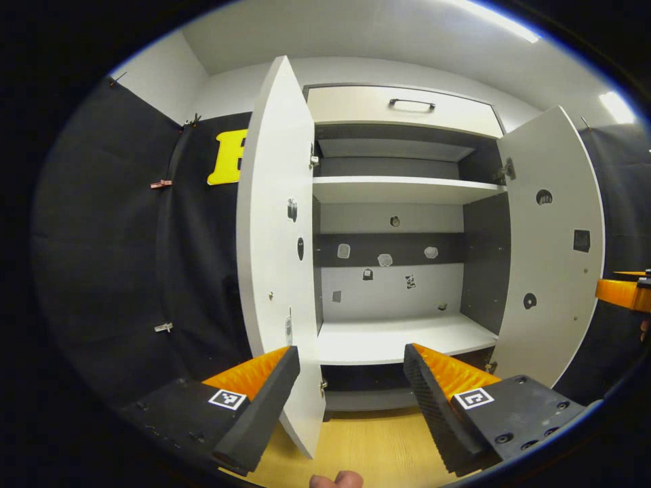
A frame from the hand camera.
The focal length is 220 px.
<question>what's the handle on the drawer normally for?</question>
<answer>pulling the drawer open</answer>
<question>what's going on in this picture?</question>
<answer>a fisheye view past two black and orange gripper fingers shows an open, empty white and dark grey cabinet with a drawer, standing on a wood-look floor with black fabric hung around it.</answer>
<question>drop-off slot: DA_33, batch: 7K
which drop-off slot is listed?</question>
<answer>the drop-off slot is DA_33.</answer>
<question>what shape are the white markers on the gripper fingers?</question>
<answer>they're square.</answer>
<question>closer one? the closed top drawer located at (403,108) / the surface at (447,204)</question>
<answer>closed top drawer located at (403,108)</answer>
